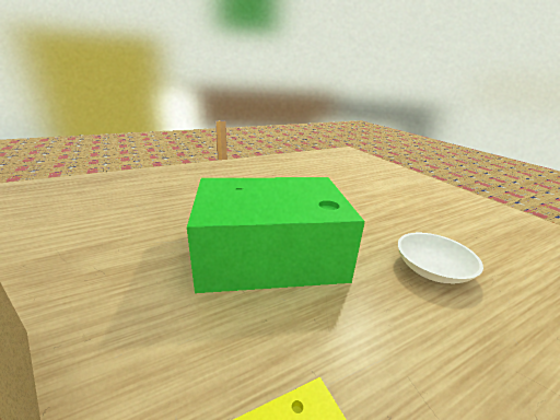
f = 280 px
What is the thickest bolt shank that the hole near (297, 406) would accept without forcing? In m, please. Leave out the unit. 0.007
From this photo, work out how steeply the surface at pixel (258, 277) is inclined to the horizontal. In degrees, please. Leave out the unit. 90
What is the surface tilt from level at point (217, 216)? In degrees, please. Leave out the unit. 0
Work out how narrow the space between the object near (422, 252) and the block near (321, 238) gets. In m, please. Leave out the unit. 0.058
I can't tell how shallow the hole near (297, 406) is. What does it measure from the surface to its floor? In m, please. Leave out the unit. 0.006
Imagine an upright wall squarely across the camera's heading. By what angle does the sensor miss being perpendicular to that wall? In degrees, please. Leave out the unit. 63
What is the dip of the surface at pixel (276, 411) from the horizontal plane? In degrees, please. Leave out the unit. 0
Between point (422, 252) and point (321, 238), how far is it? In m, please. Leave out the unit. 0.153
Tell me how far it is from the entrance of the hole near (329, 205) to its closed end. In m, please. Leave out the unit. 0.006
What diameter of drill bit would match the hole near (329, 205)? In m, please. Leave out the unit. 0.021
